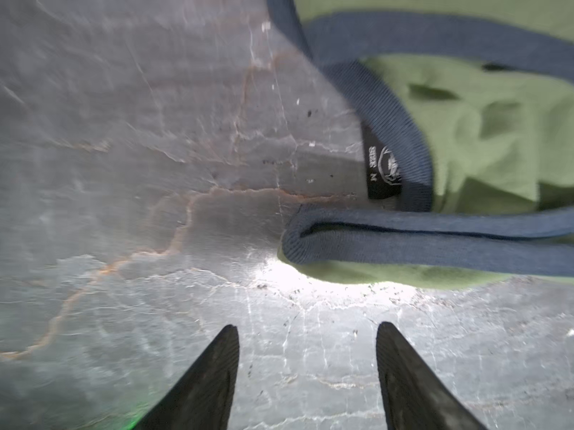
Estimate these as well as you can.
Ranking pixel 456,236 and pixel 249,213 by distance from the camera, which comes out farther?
pixel 249,213
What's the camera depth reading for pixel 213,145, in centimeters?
13.8
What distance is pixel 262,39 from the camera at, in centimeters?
12.7
